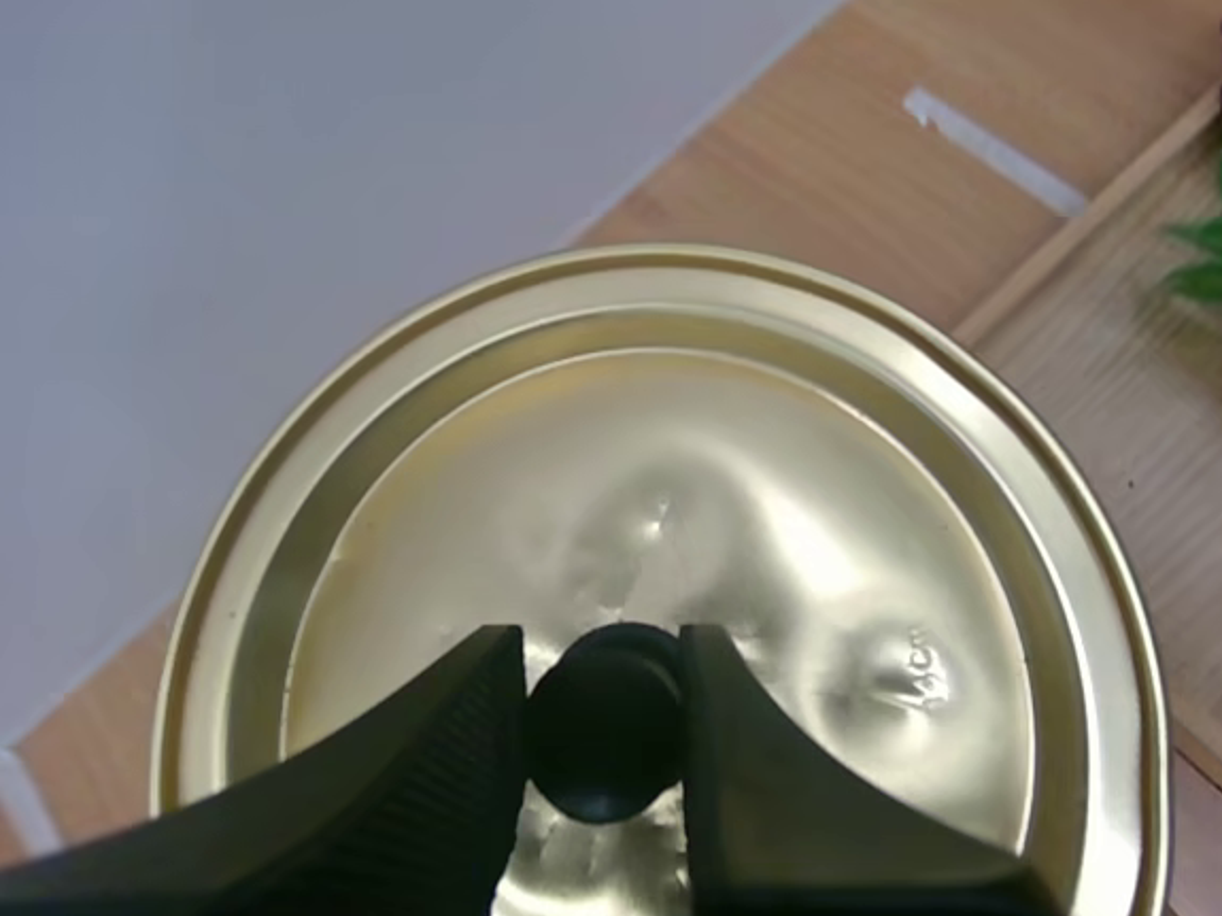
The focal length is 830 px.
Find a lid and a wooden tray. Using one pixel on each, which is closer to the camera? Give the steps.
Lid: at (664, 434), depth ~ 14.9 cm
Wooden tray: at (1220, 470), depth ~ 28.1 cm
Depths: 14.9 < 28.1
Closer to the camera: lid
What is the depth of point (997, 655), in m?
0.14
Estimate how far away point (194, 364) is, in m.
0.28
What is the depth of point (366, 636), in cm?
15.2
